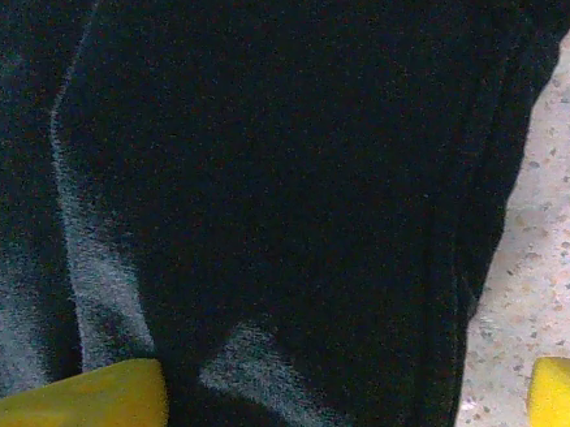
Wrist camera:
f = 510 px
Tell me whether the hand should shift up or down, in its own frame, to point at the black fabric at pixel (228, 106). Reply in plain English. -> The gripper should go up.
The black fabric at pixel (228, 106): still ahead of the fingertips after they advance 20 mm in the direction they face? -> yes
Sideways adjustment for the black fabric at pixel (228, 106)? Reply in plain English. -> 24 mm left, approximately.
